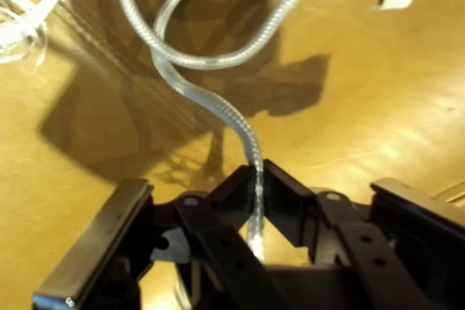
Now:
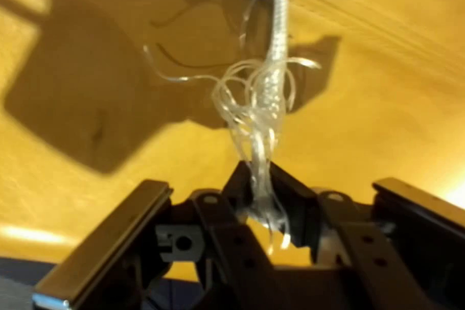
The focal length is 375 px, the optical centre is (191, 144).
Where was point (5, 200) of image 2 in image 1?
out of view
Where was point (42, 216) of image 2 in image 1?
out of view
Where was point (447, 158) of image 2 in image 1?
hidden
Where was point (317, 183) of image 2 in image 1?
hidden
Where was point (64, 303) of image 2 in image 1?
on the gripper
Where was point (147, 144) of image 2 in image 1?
out of view
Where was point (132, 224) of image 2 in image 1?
on the gripper
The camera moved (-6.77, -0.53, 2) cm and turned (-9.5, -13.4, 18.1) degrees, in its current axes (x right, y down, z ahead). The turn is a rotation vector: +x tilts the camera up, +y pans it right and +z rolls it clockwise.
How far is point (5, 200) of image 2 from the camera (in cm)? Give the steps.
In image 1: out of view, so can't triangulate
Estimated depth ≈ 23.6 cm
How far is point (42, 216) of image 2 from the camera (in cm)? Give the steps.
In image 1: out of view, so can't triangulate
Estimated depth ≈ 24.6 cm
